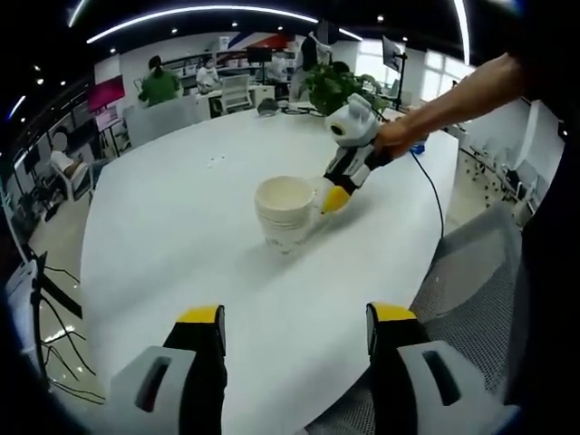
I'm wondering how far the plant near (340, 86) is from the round white table near (181, 227).
[A] 54.4 cm
[B] 76.9 cm
B

Of the round white table near (181, 227) and the plant near (340, 86), which lies nearer to the camera?
[A] the round white table
[B] the plant
A

Could you estimate how far the surface at (186, 180) is from the camera?
[A] 45.5 cm
[B] 76.5 cm
A

From this vantage point, how far off is the surface at (197, 292)?
[A] 24.4 cm
[B] 13.0 cm
A

Can you see whether the surface at (307, 149) or the surface at (416, 138) is farther from the camera?
[A] the surface at (416, 138)
[B] the surface at (307, 149)
B

Has the surface at (361, 332) got more than 10 cm of space between it and the camera?
[A] Yes
[B] No
A

Which one is farther, camera-wise: the surface at (322, 172) or the surface at (279, 287)?
[A] the surface at (279, 287)
[B] the surface at (322, 172)
B

